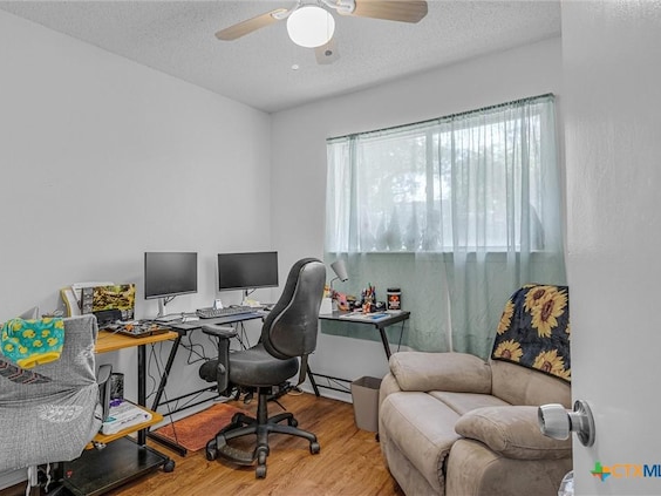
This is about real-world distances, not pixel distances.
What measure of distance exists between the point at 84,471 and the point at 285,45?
9.13 feet

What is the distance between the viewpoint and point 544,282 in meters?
2.55

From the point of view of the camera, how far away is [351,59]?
9.11 feet

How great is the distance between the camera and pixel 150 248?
112 inches

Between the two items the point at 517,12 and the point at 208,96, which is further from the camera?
the point at 208,96

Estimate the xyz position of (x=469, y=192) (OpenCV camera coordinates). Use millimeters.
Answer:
(961, -382, 2779)

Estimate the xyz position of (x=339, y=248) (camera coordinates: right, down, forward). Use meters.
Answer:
(0.07, 0.00, 3.41)

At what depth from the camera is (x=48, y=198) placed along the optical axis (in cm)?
229

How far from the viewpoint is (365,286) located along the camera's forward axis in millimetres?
3283

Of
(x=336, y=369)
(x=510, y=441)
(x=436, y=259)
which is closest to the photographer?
(x=510, y=441)

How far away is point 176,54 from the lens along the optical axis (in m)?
2.65

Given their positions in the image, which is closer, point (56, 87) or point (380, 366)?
point (56, 87)

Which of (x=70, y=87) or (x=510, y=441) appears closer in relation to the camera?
(x=510, y=441)

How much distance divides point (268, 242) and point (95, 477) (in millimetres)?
2320

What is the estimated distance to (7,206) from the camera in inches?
83.2

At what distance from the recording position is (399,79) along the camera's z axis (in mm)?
3139

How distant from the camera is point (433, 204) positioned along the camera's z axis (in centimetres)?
294

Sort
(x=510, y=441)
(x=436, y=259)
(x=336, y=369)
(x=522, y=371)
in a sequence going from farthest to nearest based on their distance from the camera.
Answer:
(x=336, y=369), (x=436, y=259), (x=522, y=371), (x=510, y=441)

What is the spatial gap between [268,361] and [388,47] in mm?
2168

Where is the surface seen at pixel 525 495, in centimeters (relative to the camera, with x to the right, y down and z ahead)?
(71, 91, 148)

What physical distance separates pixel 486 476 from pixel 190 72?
306 centimetres

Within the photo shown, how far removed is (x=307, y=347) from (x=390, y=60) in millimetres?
2060

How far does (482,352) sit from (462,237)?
79 centimetres
